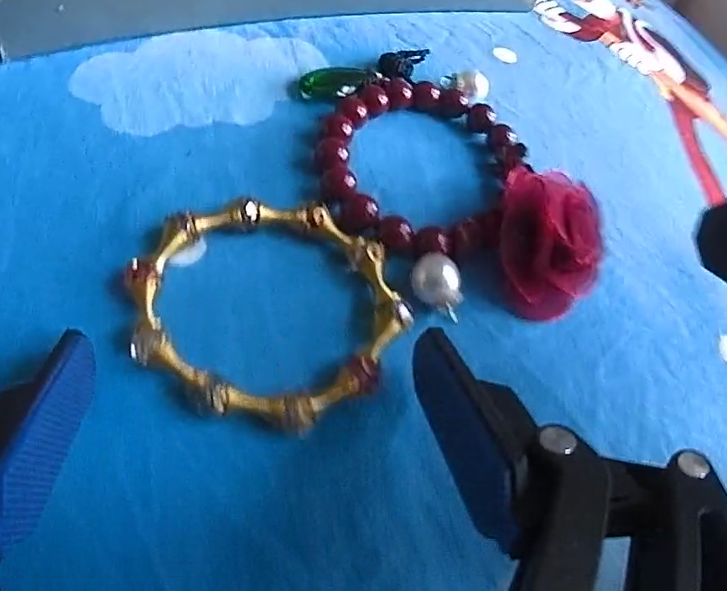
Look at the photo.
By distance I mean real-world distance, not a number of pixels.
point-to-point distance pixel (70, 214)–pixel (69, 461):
2.9 in
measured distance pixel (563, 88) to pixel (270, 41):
5.6 in
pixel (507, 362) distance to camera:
5.6 in
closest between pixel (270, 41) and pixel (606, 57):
pixel (270, 41)
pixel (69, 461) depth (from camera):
4.0 in
